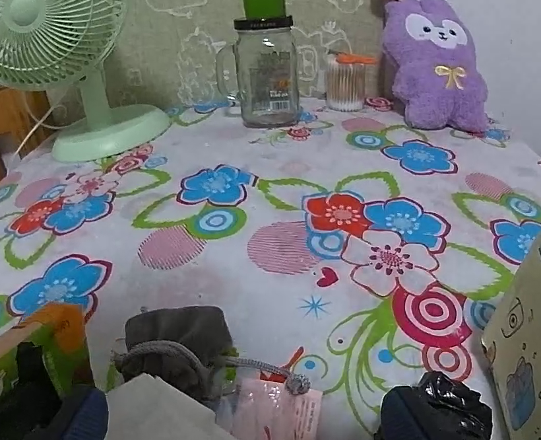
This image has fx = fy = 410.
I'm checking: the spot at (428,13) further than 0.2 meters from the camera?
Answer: Yep.
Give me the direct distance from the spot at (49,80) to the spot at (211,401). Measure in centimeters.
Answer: 41.9 centimeters.
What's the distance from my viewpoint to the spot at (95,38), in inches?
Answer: 15.6 inches.
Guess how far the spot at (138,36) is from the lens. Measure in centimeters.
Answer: 57.9 centimeters.
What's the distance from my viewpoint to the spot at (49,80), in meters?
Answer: 0.415 meters.
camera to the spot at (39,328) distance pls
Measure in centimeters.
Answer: 14.5 centimeters.
